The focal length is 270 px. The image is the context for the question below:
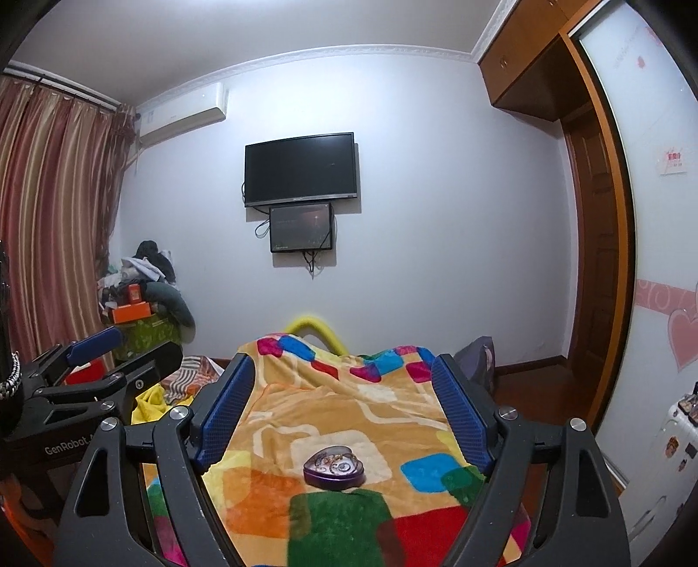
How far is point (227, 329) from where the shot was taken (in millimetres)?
1806

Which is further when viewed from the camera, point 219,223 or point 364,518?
point 219,223

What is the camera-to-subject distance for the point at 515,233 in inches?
61.21

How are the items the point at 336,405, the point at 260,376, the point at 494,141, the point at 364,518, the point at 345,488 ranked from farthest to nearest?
1. the point at 494,141
2. the point at 260,376
3. the point at 336,405
4. the point at 345,488
5. the point at 364,518

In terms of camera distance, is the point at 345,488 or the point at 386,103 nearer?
the point at 345,488

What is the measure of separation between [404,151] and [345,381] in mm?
1427

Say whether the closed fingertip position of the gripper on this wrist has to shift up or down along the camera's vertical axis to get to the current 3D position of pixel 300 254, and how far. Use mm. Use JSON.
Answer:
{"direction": "up", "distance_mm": 253}

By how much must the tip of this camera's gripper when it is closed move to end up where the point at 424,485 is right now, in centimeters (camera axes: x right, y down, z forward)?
(13.5, 28.2, 20.5)

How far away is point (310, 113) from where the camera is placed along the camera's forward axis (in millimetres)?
1547

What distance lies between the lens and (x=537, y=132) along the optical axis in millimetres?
1409

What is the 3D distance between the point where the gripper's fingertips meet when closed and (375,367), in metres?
0.897

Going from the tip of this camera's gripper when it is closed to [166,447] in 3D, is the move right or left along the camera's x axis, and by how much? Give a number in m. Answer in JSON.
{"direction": "left", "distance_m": 0.057}

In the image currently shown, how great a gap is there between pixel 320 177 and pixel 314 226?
1.018 ft

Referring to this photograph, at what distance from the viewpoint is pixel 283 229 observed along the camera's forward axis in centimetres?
159.8

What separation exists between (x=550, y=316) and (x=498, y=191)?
1.044 metres

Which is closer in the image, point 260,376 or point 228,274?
point 260,376

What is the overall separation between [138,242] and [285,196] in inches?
54.16

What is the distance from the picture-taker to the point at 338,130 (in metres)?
1.556

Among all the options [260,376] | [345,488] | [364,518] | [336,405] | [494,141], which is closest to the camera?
[364,518]

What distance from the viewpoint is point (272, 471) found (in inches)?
14.80

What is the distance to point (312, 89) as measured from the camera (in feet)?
4.978

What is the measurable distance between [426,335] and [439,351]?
0.154 metres

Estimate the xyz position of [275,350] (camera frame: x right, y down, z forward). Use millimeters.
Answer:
(-224, 213, 893)

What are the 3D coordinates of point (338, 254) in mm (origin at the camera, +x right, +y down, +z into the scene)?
(-12, -213, 1674)

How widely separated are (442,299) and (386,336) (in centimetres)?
43.6

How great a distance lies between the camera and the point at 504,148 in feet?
4.821

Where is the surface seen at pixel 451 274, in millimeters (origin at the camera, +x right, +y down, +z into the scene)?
(714, -94, 1634)
